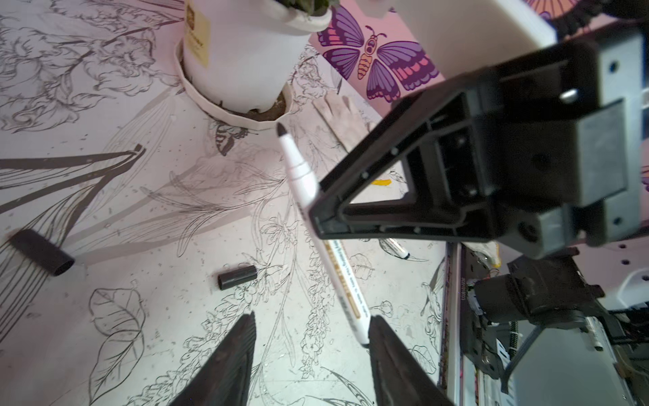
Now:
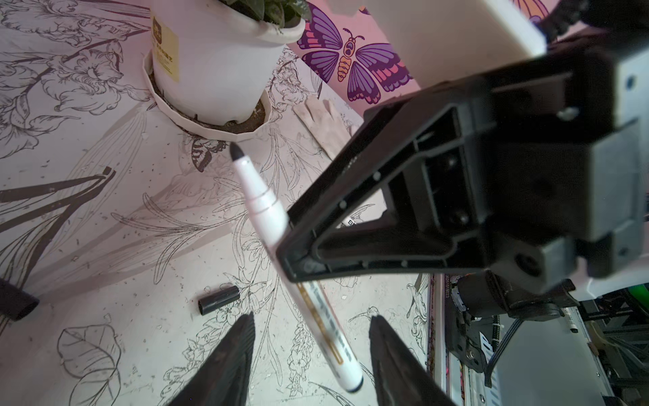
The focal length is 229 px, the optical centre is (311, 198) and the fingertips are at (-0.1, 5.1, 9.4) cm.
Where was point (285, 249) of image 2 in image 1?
[316, 210]
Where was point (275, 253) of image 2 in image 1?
[308, 213]
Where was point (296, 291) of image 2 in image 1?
[322, 248]
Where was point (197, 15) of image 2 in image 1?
[230, 1]
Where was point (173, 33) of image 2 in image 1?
[206, 18]
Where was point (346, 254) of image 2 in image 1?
[366, 219]
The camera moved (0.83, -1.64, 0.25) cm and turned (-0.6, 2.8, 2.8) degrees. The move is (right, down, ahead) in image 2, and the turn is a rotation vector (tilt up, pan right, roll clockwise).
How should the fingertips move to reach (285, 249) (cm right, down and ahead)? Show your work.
Match in image 1: (316, 210)
Lens distortion: small
Corrected for the turn = (316, 210) rotated by (0.6, -2.8, -2.8) degrees = (305, 208)
Shift in y = 208 - 249 = -41 px
Pixels from centre = 208 - 198 = 10 px
Depth = (focal length × move down - pixels from centre × move ahead) / shift = (229 × (-1.64) - 10 × 0.25) / (-41) = (-375.56 - 2.5) / (-41) = -378.06 / (-41) = 9.2 cm
Right of the camera ≈ -1.1 cm
Down from the camera ≈ 1.9 cm
From the fingertips = (right, down, depth) - fingertips = (-1.1, 1.9, 9.2) - (-0.1, 5.1, 9.4) = (-1.0, -3.2, -0.2) cm
If I closed now, would that point be between the fingertips? no
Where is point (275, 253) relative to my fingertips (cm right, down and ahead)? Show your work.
Match in image 1: (308, 213)
Lens distortion: small, but non-square pixels can throw off triangulation
Estimated depth ≈ 9.1 cm
Right of the camera = (x - centre x) × depth / focal length = (275 - 311) × 9.1 / 229 = -1.4 cm
Down from the camera = (y - centre y) × depth / focal length = (253 - 198) × 9.1 / 229 = 2.2 cm
From the fingertips = (right, down, depth) - fingertips = (-1.4, 2.2, 9.1) - (-0.1, 5.1, 9.4) = (-1.3, -2.9, -0.3) cm
If I closed now, would that point be between the fingertips? no
